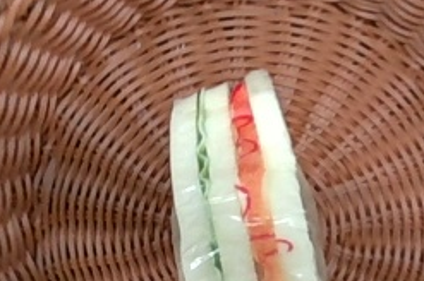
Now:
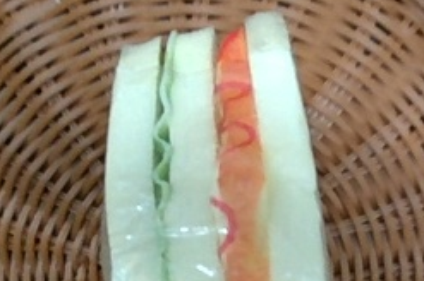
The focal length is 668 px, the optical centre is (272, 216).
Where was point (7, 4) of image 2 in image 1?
[105, 50]
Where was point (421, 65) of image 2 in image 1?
[394, 69]
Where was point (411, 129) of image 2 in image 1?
[390, 113]
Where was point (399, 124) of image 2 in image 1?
[382, 110]
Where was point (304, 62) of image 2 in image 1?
[312, 73]
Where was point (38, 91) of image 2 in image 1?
[130, 109]
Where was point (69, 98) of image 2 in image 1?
[152, 111]
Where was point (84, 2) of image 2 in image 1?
[158, 45]
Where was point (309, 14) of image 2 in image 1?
[313, 40]
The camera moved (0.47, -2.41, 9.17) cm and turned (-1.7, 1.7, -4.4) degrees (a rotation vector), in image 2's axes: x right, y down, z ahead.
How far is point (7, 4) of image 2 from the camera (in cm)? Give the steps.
Same point in image 1: (105, 50)
Lens distortion: small
Corrected for the turn = (105, 50) rotated by (1.7, -1.7, 4.4) degrees = (97, 14)
Disparity in x = 97 − 7 = 90 px
Pixels from centre = 97 − 272 = -175 px
Depth = (focal length × move right − pixels from centre × move ahead) ÷ disparity = (668 × 0.47 − (-175) × 9.17) ÷ 90 = (313.96 − (-1604.75)) ÷ 90 = 1918.71 ÷ 90 = 21.3 cm
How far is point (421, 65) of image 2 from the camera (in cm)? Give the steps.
Same point in image 1: (394, 69)
Lens distortion: small
Corrected for the turn = (394, 69) rotated by (1.7, -1.7, 4.4) degrees = (386, 58)
Disparity in x = 386 − 421 = -35 px
Pixels from centre = 386 − 272 = 114 px
Depth = (focal length × move right − pixels from centre × move ahead) ÷ disparity = (668 × 0.47 − 114 × 9.17) ÷ (-35) = (313.96 − 1045.38) ÷ (-35) = -731.42 ÷ (-35) = 20.9 cm
